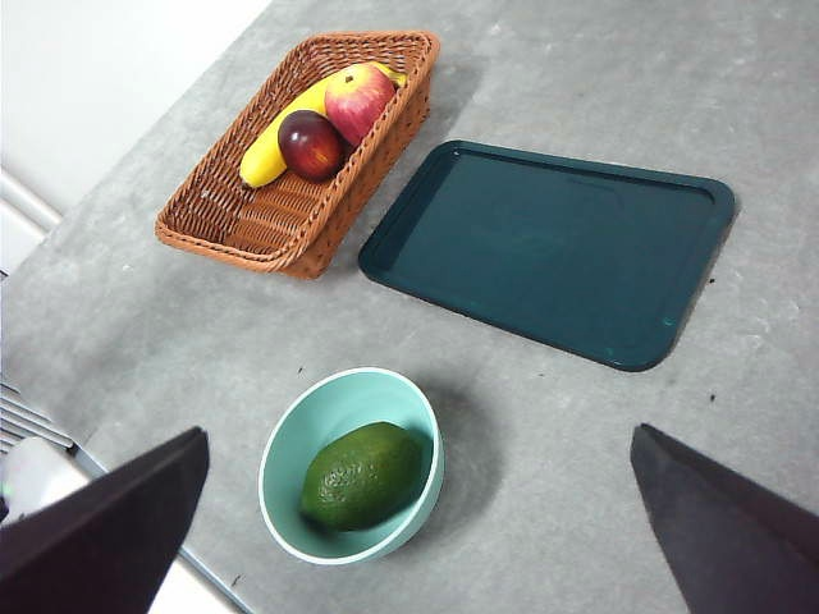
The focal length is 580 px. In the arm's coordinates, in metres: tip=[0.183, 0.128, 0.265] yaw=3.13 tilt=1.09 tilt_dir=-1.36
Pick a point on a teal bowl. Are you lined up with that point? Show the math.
Teal bowl: at (292, 436)
Spot straight below the gripper: below the picture
Error right in the picture: about -0.170 m
Error up in the picture: about 0.115 m
Picture right, in the arm's axes = (cos(yaw), sin(yaw)) = (cos(3.13), sin(3.13)) = (-1.000, 0.012)
Picture up, in the arm's axes = (-sin(yaw), cos(yaw)) = (-0.012, -1.000)
Move = error right * picture right + error up * picture up = -0.170 * (-1.000, 0.012) + 0.115 * (-0.012, -1.000) = (0.169, -0.117) m
New position = tip + move = (0.183, 0.128) + (0.169, -0.117) = (0.352, 0.011) m
Distance to move = sqrt(0.169^2 + (-0.117)^2) = 0.206 m
Lined up (within 0.02 m)? 0.206 >= 0.02, so no
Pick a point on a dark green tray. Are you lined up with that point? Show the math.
Dark green tray: at (557, 250)
Spot straight below the gripper: below the picture
Error right in the picture: about 0.017 m
Error up in the picture: about 0.254 m
Picture right, in the arm's axes = (cos(yaw), sin(yaw)) = (cos(3.13), sin(3.13)) = (-1.000, 0.012)
Picture up, in the arm's axes = (-sin(yaw), cos(yaw)) = (-0.012, -1.000)
Move = error right * picture right + error up * picture up = 0.017 * (-1.000, 0.012) + 0.254 * (-0.012, -1.000) = (-0.020, -0.254) m
New position = tip + move = (0.183, 0.128) + (-0.020, -0.254) = (0.163, -0.126) m
Distance to move = sqrt((-0.020)^2 + (-0.254)^2) = 0.255 m
Lined up (within 0.02 m)? 0.255 >= 0.02, so no
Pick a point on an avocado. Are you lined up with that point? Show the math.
Avocado: at (361, 477)
Spot straight below the gripper: below the picture
Error right in the picture: about -0.116 m
Error up in the picture: about 0.079 m
Picture right, in the arm's axes = (cos(yaw), sin(yaw)) = (cos(3.13), sin(3.13)) = (-1.000, 0.012)
Picture up, in the arm's axes = (-sin(yaw), cos(yaw)) = (-0.012, -1.000)
Move = error right * picture right + error up * picture up = -0.116 * (-1.000, 0.012) + 0.079 * (-0.012, -1.000) = (0.115, -0.080) m
New position = tip + move = (0.183, 0.128) + (0.115, -0.080) = (0.298, 0.048) m
Distance to move = sqrt(0.115^2 + (-0.080)^2) = 0.140 m
Lined up (within 0.02 m)? 0.140 >= 0.02, so no
